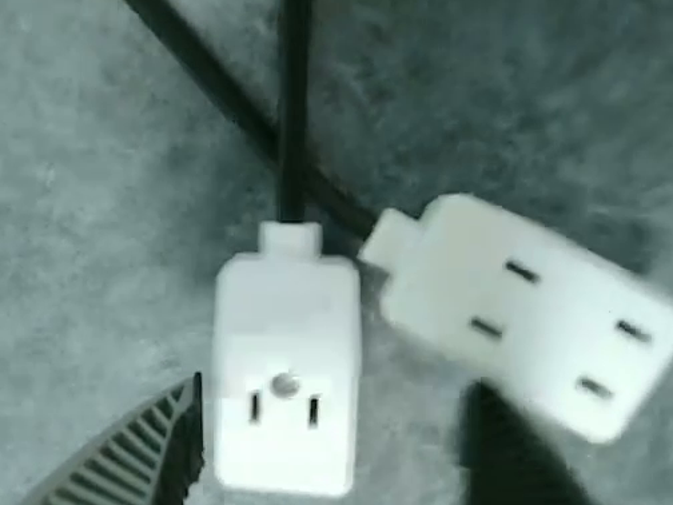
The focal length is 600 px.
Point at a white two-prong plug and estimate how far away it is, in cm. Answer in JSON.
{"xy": [286, 323], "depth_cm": 12.0}
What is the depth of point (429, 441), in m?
0.150
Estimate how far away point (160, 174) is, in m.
0.135
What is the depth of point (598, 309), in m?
0.108
